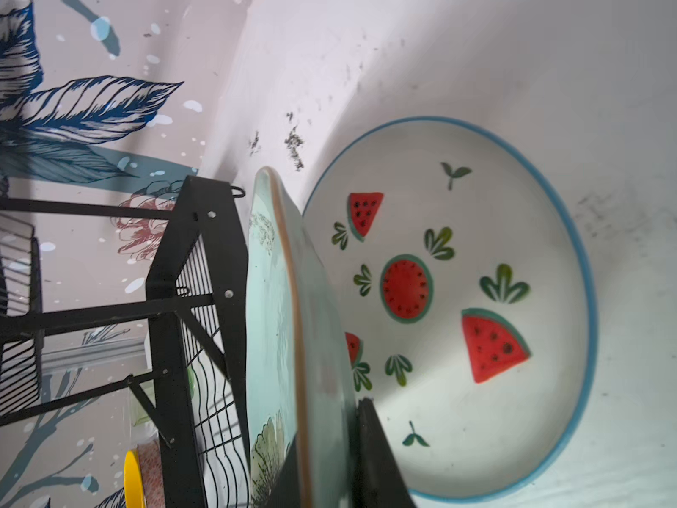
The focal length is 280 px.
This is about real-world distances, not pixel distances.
The straight-line distance between pixel 628,260 and pixel 251,174 is 359 mm.
The depth of pixel 628,260 is 125 mm.
Pixel 243,155 has a depth from the camera of 389 mm.
Pixel 251,174 is more remote from the camera than pixel 511,60 by 215 mm.
Pixel 257,147 lies at a distance from pixel 243,155 of about 37 mm.
From the look of it, pixel 350,53 is 244 mm from the camera.
From the lens, pixel 113,142 is about 469 mm away.
The camera depth at pixel 257,147 is 362 mm.
